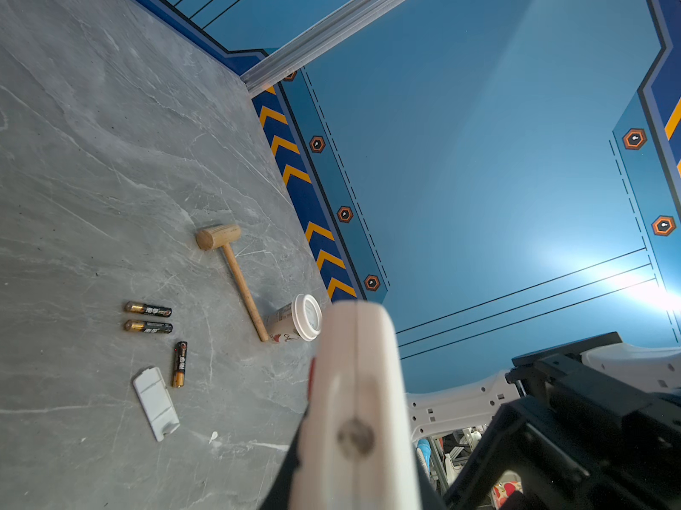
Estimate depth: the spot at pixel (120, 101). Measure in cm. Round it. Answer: 37 cm
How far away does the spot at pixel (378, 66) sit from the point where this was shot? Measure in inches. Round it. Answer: 28 in
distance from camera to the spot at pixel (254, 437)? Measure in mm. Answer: 382 mm
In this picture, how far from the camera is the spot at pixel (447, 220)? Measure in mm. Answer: 738 mm
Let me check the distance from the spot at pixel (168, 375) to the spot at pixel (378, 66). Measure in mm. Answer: 758 mm
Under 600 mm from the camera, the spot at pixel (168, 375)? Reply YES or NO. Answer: YES
